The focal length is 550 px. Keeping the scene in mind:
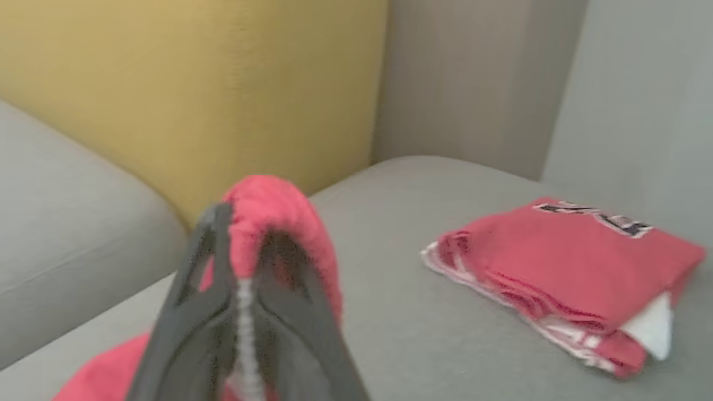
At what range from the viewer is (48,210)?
0.575 metres

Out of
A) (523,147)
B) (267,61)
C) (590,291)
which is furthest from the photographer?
(523,147)

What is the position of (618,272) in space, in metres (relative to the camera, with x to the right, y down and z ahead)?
(0.209, 0.058, 0.500)

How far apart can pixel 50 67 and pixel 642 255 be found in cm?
81.8

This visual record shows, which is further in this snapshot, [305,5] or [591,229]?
[305,5]

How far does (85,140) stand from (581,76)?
787mm

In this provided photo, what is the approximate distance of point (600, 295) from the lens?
1.528ft

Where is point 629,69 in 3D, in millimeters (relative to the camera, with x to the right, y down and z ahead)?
(399, -196, 897)

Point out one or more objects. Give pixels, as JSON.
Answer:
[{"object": "red cloth", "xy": [297, 228]}]

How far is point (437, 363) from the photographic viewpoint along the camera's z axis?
16.48 inches

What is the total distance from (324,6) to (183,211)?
1.047ft

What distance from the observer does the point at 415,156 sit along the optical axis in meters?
0.782

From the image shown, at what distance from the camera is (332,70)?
27.62 inches

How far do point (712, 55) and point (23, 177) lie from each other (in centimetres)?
93.2

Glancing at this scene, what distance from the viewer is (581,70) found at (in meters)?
0.933

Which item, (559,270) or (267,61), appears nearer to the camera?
(559,270)

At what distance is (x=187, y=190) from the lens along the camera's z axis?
0.693m

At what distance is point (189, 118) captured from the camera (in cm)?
63.8
